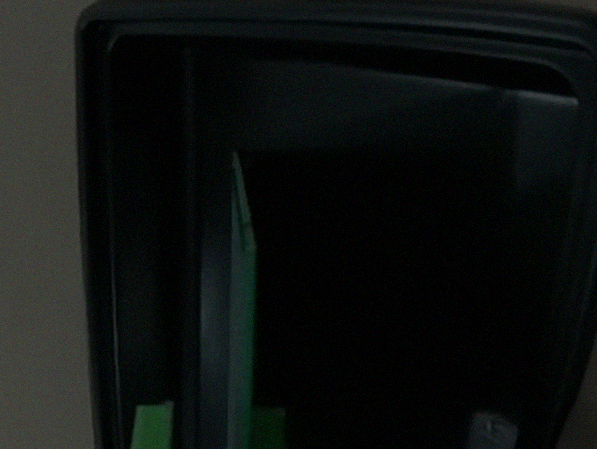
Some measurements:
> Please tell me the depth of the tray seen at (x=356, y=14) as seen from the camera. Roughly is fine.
The tray seen at (x=356, y=14) sits about 12cm away.
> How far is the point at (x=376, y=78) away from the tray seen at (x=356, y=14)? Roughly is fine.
I get 4cm.
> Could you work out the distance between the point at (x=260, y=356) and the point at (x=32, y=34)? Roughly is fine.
Around 15cm.
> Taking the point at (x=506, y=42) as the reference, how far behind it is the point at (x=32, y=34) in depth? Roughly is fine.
About 14cm further away.
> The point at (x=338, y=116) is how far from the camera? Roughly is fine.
It's about 17cm away.
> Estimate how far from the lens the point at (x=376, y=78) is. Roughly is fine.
It's 16cm away.
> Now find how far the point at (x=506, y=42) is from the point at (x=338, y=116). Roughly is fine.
The distance is about 6cm.
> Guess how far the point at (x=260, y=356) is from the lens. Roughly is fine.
Around 20cm.
